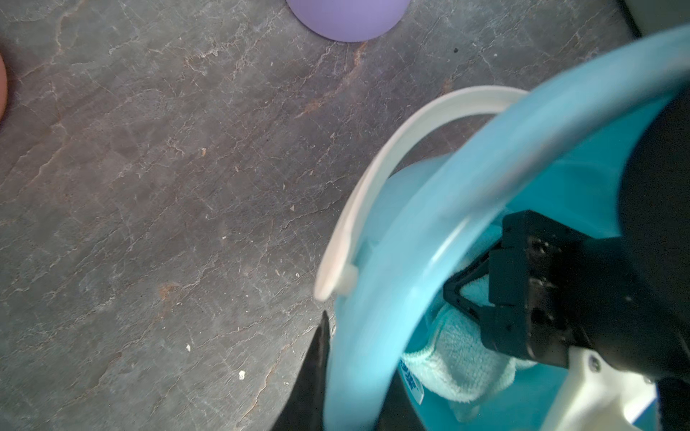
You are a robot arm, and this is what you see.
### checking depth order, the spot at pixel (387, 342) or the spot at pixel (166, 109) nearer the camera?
The spot at pixel (387, 342).

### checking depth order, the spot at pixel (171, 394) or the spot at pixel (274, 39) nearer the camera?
The spot at pixel (171, 394).

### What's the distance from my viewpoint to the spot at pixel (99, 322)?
23.9 centimeters.

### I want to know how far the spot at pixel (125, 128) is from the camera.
25.7 centimeters.

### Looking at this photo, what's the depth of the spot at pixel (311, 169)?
27.0 centimeters.

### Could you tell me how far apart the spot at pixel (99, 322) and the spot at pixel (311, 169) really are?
25.6 centimeters.

